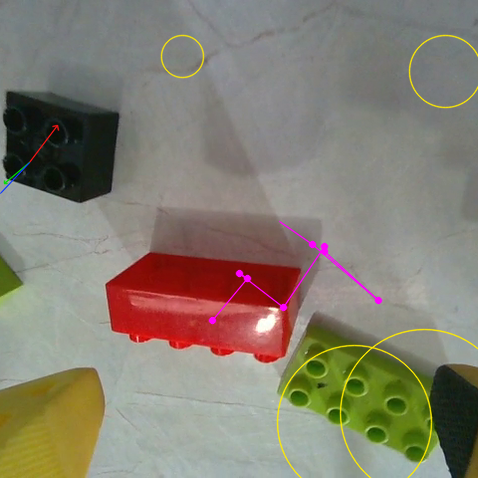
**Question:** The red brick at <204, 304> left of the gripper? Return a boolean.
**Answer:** true

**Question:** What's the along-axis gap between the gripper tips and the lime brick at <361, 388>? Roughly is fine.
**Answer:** about 37 millimeters

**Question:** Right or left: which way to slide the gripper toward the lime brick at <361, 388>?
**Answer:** right

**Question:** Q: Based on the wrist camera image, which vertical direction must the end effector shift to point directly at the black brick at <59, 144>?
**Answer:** up

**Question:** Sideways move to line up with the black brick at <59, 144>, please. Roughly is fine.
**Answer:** 69 millimeters left

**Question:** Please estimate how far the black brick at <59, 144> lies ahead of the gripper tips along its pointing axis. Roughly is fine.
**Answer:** about 63 millimeters

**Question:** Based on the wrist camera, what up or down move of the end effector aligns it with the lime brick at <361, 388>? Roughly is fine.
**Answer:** 41 millimeters down

